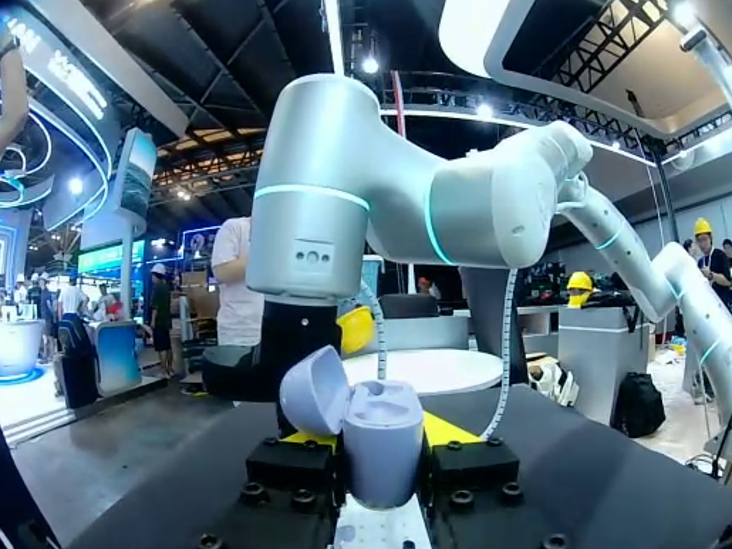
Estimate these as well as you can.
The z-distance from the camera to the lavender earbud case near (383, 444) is 8.0 centimeters.
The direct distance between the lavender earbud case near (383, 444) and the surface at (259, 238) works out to 17.6 centimeters.
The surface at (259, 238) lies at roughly 21.3 centimeters from the camera.
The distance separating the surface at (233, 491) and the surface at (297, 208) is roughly 31.7 centimeters.
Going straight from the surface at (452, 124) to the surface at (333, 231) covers 465.3 centimeters.
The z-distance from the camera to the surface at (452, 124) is 404.3 centimeters.
